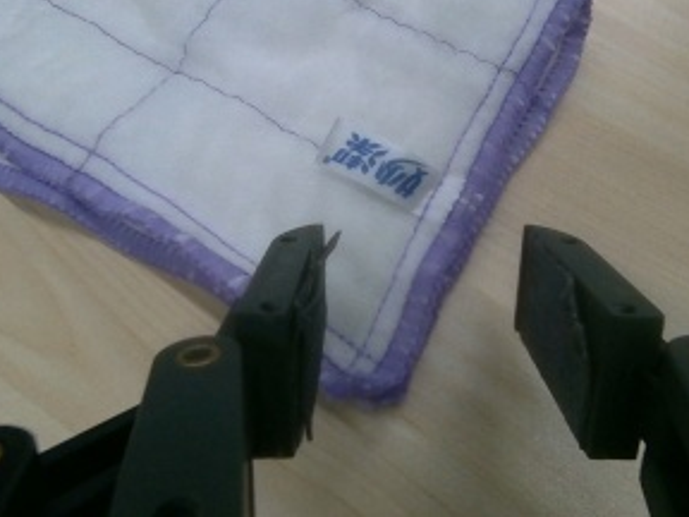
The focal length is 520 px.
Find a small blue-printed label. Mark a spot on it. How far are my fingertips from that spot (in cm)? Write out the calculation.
Where the fingertips would meet: pixel (415, 260), depth ≈ 11.2 cm
Small blue-printed label: pixel (360, 156), depth ≈ 13.5 cm
Ahead = object depth - fingertip depth = 13.5 - 11.2 = 2.3 cm
Right of the fingertips ≈ -1.3 cm
Down from the fingertips ≈ -2.5 cm
Total distance = √(ahead² + right² + down²) = √(2.3² + (-1.3)² + (-2.5)²) = 3.6 cm
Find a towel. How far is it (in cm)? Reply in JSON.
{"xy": [218, 92], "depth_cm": 15.0}
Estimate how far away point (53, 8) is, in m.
0.164
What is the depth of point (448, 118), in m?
0.138
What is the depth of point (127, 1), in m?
0.165
